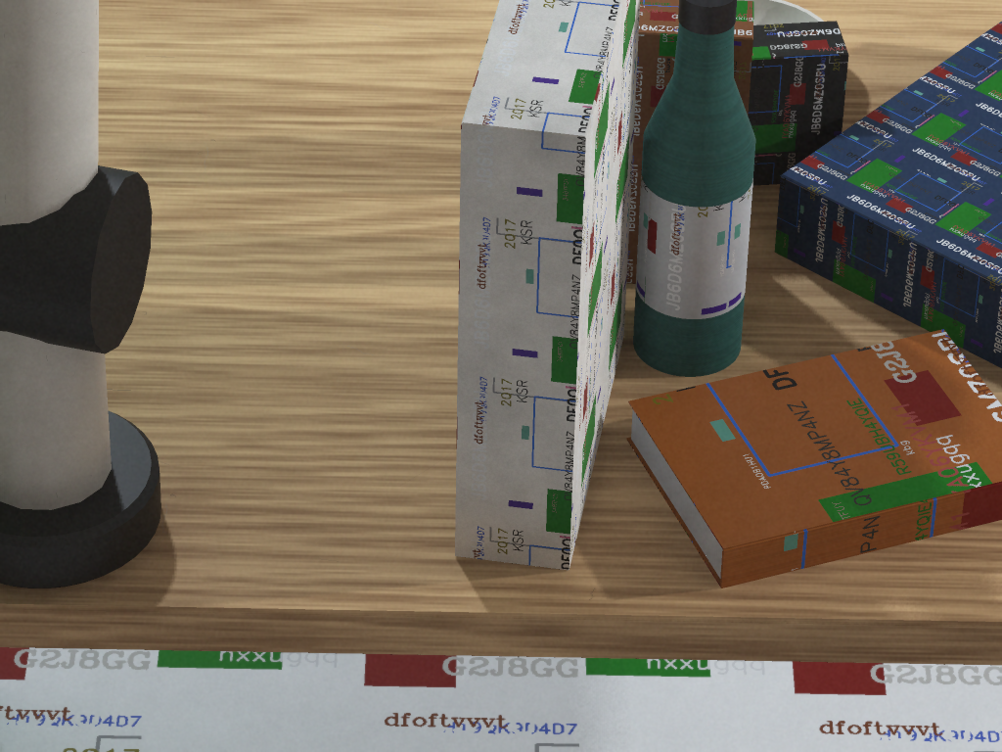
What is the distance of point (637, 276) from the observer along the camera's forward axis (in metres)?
2.09

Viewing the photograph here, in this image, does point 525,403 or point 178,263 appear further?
point 178,263

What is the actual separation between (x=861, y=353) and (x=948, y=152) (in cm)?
16.3

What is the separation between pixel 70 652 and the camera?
298.7 centimetres

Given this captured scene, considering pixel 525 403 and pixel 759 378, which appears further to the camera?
pixel 759 378

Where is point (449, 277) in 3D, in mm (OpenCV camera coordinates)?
(-29, -56, 2171)

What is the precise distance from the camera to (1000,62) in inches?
88.69

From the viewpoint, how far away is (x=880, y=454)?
2013 mm

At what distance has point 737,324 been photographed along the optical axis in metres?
2.10

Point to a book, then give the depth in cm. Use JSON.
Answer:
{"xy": [826, 456], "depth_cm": 201.1}

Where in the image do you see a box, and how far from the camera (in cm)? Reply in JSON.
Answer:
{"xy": [541, 270], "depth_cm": 186.0}

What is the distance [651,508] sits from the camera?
2.02 m

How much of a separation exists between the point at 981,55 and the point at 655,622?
0.48 m

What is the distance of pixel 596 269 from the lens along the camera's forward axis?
1931 mm

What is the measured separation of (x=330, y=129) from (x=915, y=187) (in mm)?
361

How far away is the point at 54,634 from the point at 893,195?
0.54m

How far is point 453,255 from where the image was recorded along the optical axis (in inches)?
86.12

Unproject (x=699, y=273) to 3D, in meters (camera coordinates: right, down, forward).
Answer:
(0.106, -0.055, 2.060)

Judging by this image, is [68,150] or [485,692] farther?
[485,692]
